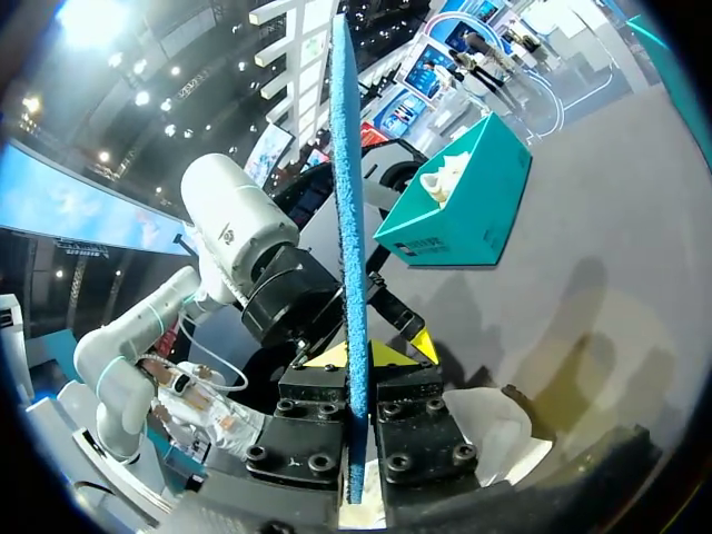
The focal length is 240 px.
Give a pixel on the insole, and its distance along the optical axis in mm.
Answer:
(348, 223), 70 mm

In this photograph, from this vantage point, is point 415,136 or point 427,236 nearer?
point 427,236

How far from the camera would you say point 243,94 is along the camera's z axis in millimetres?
4754

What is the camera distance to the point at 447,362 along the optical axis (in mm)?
315

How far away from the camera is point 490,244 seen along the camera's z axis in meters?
0.35

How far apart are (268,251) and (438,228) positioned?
0.887ft

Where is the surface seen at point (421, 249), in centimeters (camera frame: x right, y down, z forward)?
(13.4, -1.5, 51.5)

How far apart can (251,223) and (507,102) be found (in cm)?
581.3

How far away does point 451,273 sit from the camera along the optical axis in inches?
18.53

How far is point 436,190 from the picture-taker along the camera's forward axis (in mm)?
588

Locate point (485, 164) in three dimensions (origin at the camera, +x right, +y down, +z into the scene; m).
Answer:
(0.219, -0.163, 0.351)

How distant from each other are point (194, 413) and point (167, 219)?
6.22 m

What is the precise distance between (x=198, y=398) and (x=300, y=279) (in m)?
1.43

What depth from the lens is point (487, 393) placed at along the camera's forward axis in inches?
5.59

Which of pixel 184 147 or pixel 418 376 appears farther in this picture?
pixel 184 147

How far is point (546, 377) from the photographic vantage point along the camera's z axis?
0.525ft

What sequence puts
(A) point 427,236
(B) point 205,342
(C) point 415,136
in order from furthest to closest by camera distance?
(C) point 415,136, (B) point 205,342, (A) point 427,236

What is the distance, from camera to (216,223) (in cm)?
21.9
